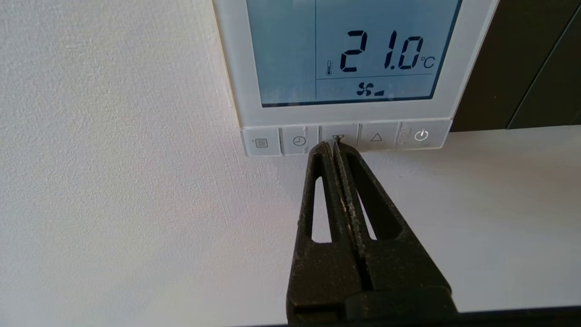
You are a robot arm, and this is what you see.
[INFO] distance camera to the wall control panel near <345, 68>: 10.0 centimeters
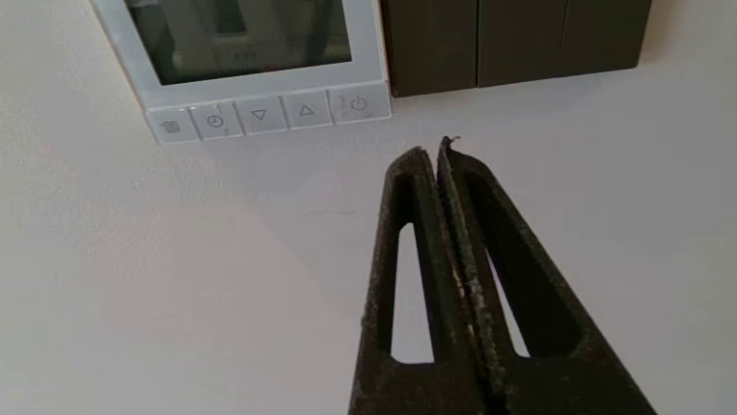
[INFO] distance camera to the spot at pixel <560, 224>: 28.3 centimeters
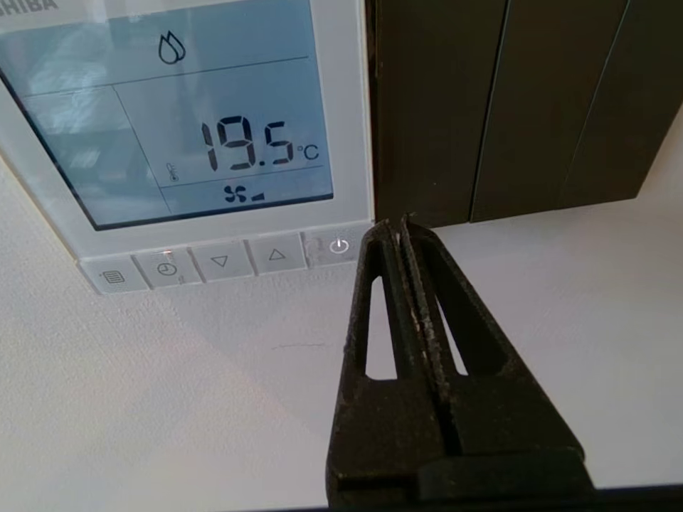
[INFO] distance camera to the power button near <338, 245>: 13.7 centimeters
